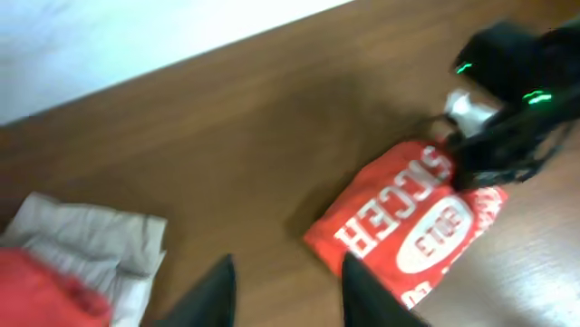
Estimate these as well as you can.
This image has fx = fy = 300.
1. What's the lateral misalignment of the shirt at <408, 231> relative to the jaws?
Right by 16.2 cm.
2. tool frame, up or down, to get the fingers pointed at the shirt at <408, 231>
Down.
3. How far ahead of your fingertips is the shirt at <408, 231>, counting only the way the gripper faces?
25.4 cm.
